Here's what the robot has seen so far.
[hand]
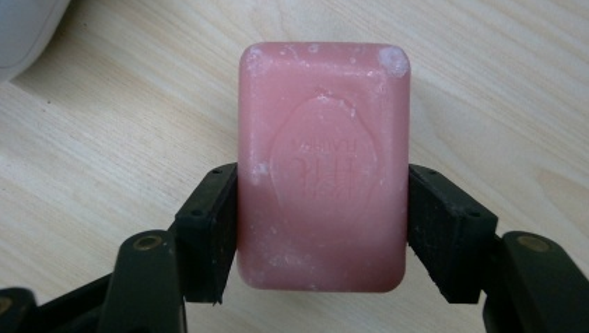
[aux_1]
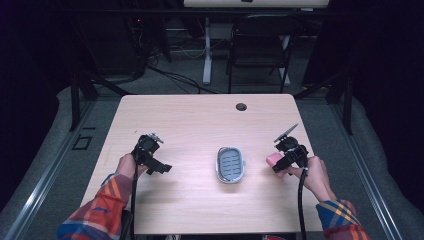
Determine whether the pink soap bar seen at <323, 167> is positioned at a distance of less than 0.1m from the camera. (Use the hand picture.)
Yes.
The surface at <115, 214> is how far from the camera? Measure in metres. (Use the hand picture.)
0.157
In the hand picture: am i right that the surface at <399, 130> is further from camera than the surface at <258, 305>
No.
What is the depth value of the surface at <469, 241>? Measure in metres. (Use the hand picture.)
0.069
